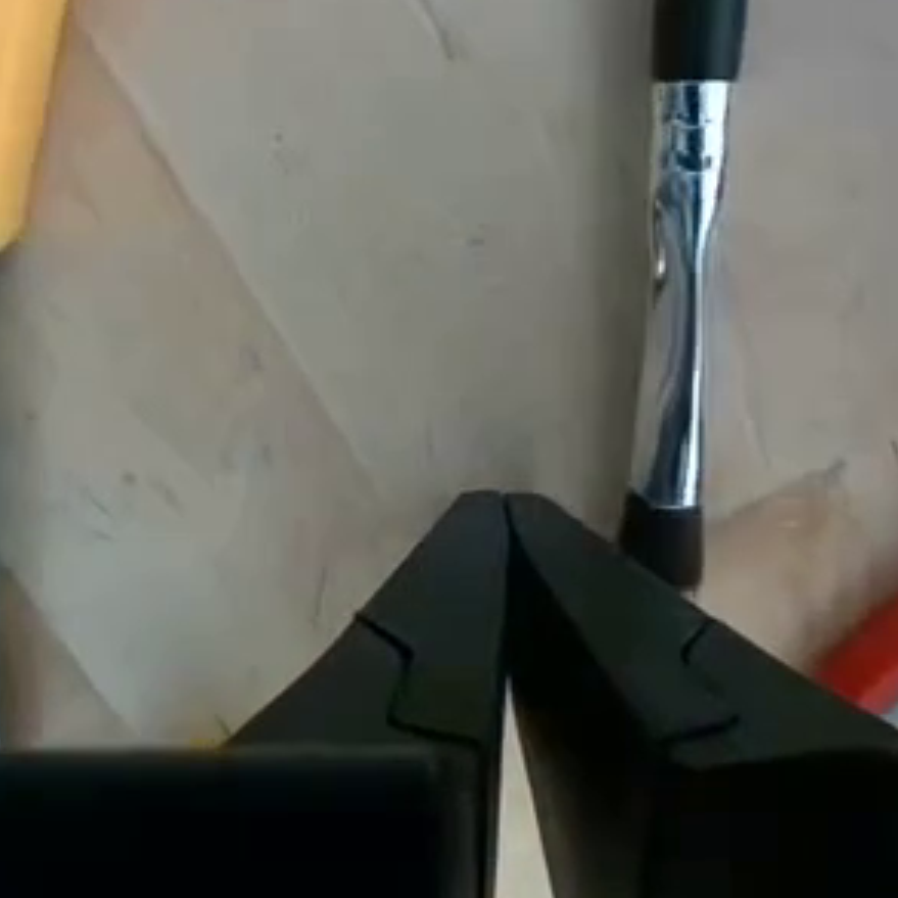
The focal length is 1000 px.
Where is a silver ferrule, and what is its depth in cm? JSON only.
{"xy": [691, 102], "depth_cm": 9.0}
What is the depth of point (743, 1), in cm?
8.8
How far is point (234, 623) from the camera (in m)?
0.12
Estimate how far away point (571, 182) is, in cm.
9.6
